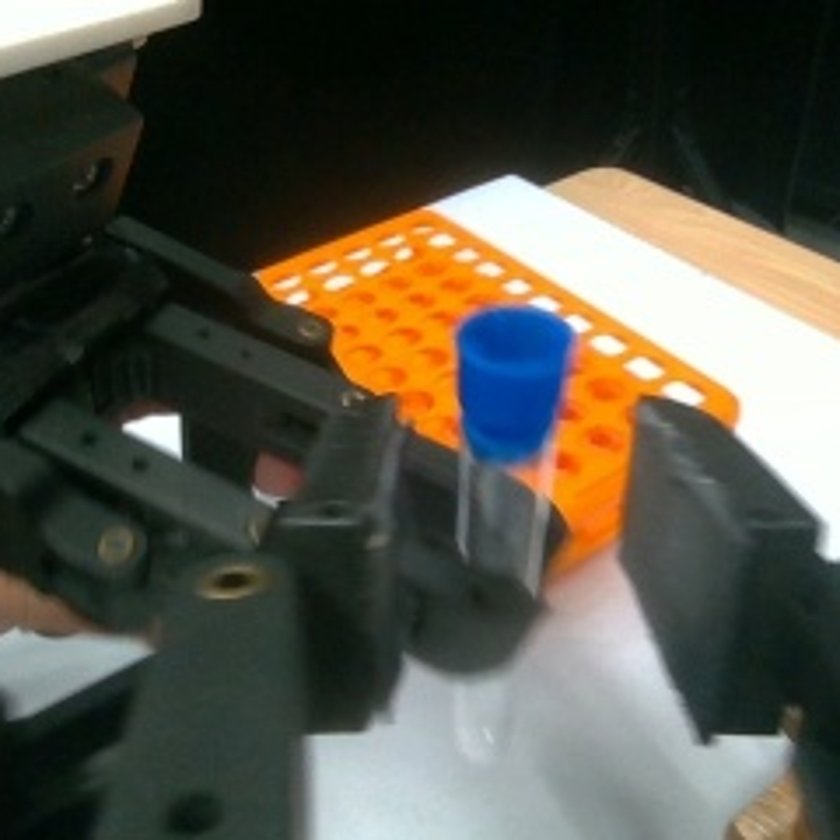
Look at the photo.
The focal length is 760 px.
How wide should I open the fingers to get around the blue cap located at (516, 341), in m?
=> 0.014 meters
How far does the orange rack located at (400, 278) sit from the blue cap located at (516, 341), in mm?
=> 311 millimeters
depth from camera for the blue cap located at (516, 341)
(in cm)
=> 10.5 centimeters
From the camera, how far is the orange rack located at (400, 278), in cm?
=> 40.8 centimeters
